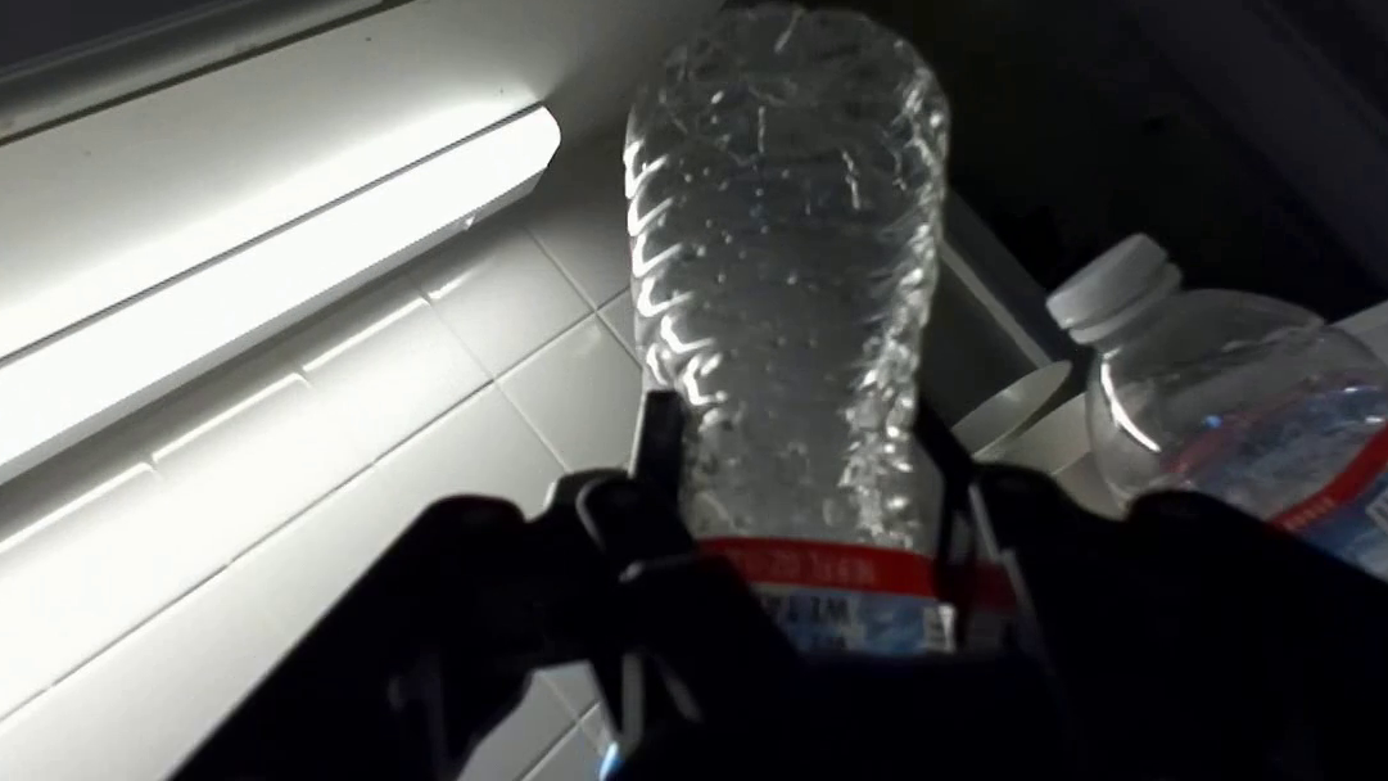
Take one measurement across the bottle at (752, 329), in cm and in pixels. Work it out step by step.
Real span ≈ 4.6 cm
Edges: (634, 332), (926, 326)
Apparent span = √((926 - 634)² + (332 - 326)²) = 292 px
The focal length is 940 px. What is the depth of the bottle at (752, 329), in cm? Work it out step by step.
Distance from the camera = focal length × real span / apparent span = 940 × 4.6 / 292 = 14.8 cm
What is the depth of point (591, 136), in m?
0.960
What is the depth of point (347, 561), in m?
0.655
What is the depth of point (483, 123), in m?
0.744
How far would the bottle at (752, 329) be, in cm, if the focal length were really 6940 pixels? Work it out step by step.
Distance from the camera = focal length × real span / apparent span = 6940 × 4.6 / 292 = 109.3 cm
